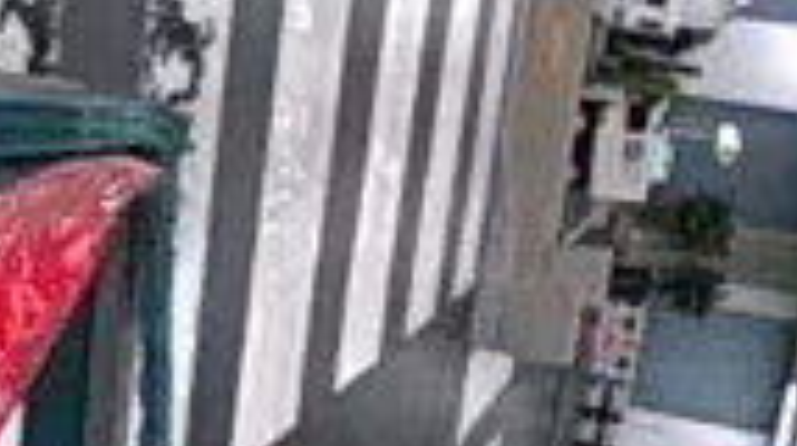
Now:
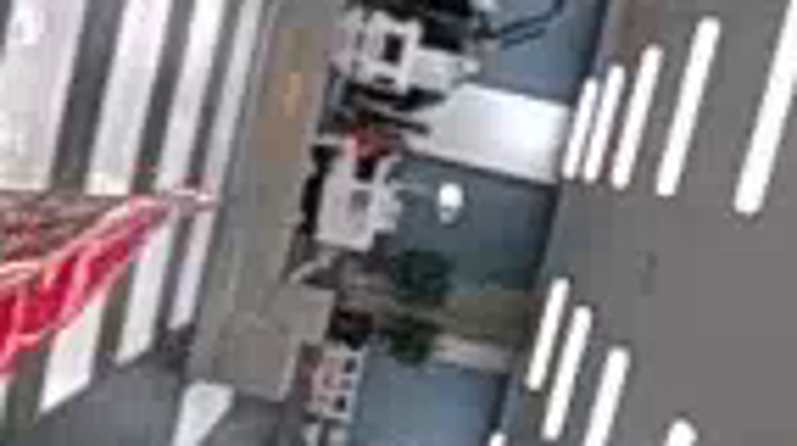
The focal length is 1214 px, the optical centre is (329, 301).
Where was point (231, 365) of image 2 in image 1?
[512, 330]
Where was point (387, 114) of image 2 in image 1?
[654, 59]
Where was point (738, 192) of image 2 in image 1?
out of view
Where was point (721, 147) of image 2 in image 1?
out of view
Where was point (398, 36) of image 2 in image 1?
out of view
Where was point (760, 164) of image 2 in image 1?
out of view
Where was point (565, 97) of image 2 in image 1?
out of view
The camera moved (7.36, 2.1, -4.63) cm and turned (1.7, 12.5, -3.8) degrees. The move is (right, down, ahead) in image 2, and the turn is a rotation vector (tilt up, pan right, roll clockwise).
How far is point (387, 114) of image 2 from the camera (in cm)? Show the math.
In image 1: (654, 59)
Lens distortion: small
Without the rotation = (654, 59) rotated by (-1.7, -12.5, 3.8) degrees = (394, 117)
Disparity in x = 394 − 387 = 7 px, too small to triangulate
Depth by eye ≈ 1022.2 cm
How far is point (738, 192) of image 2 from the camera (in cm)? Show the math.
In image 1: out of view, so can't triangulate
Depth by eye ≈ 642.9 cm
